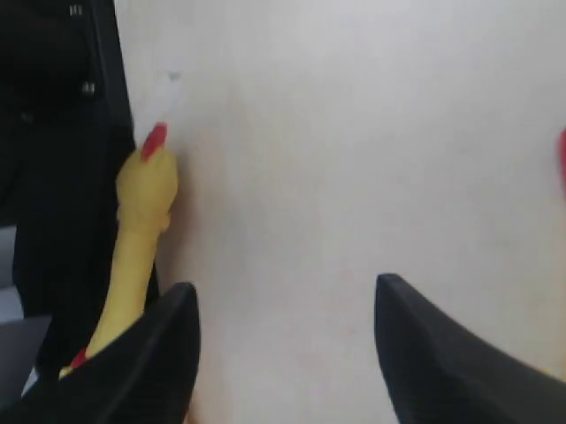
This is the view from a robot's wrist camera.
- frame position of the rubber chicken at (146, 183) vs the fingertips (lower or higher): higher
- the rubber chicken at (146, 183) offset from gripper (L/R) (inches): left 3.3
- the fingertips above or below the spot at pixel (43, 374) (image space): above
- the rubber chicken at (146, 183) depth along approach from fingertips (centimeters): 15.3
